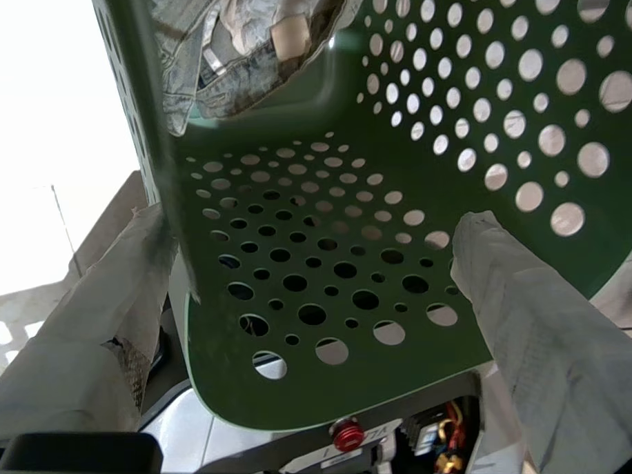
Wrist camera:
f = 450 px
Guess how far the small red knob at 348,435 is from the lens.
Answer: approximately 14.3 in
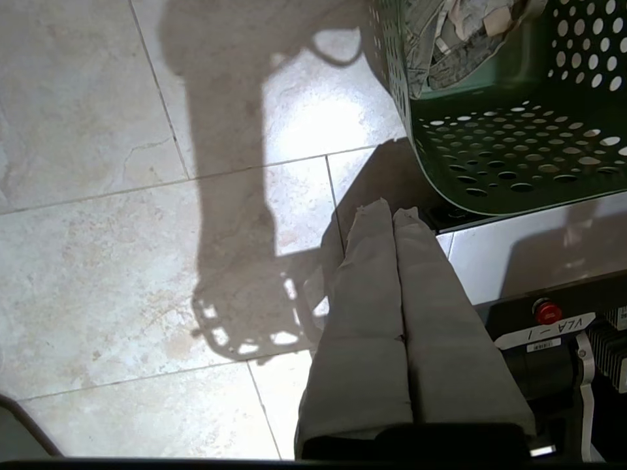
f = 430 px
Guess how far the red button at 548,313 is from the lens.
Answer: approximately 16.5 in
